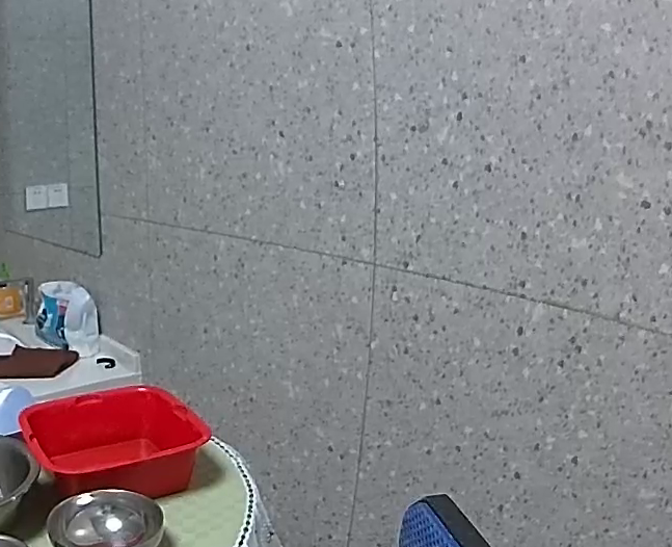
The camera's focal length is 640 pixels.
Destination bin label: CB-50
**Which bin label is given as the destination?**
The destination bin label is CB-50.

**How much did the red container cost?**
I can't tell its price from the photo.

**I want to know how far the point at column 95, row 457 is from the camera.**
90.4 centimetres

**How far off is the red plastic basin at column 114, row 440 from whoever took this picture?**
94.2 centimetres

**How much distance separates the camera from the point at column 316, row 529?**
113.6 centimetres

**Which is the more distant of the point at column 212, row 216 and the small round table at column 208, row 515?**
the point at column 212, row 216

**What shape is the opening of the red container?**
Rectangular with rounded corners

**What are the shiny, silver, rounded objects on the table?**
Metal bowls

